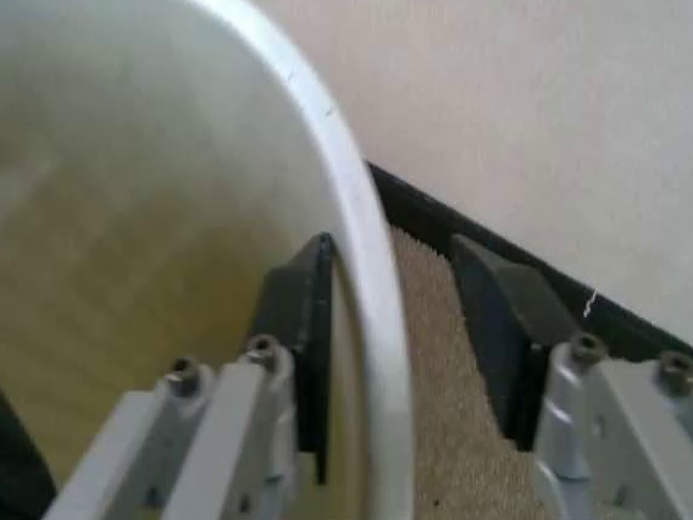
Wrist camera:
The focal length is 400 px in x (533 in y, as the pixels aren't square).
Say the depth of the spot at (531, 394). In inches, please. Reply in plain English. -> 3.8 inches, roughly.
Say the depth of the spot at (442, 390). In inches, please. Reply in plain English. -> 14.0 inches, roughly.
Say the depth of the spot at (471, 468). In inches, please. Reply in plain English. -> 13.1 inches, roughly.
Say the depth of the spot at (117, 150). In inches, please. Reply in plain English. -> 7.1 inches, roughly.
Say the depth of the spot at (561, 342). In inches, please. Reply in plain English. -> 3.6 inches, roughly.
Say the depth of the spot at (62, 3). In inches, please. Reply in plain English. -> 5.9 inches, roughly.
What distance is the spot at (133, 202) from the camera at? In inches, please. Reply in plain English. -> Somewhere near 7.6 inches.
